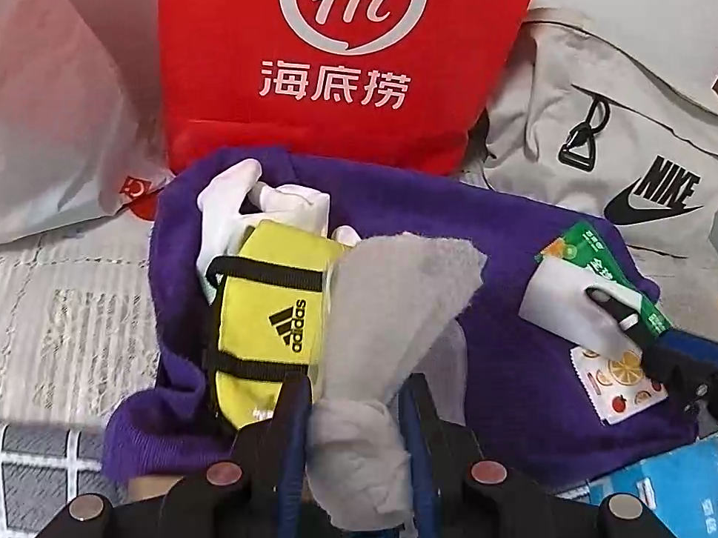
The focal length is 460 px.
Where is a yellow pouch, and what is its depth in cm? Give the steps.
Position in the image: (268, 306)
Edges: (236, 428), (284, 224)
Span in pixels = √((284 - 236)² + (428 - 224)²) = 210 px
Physical span ≈ 10.1 cm
Depth = focal length × physical span / span in pixels = 460 × 10.1 / 210 = 22.1 cm
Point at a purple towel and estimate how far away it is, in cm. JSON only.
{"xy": [531, 416], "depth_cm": 25.8}
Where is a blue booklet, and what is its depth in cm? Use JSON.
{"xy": [684, 483], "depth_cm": 18.8}
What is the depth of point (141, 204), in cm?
29.4
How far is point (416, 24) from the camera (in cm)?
24.4
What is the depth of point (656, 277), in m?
0.382
